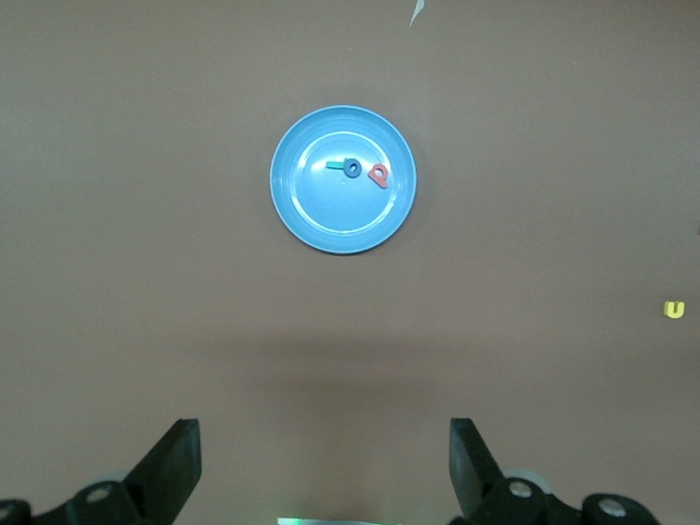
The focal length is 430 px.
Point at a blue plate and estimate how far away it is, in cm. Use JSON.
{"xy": [341, 210], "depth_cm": 59.6}
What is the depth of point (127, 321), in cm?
61.9
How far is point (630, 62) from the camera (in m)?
0.578
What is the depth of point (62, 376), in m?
0.628
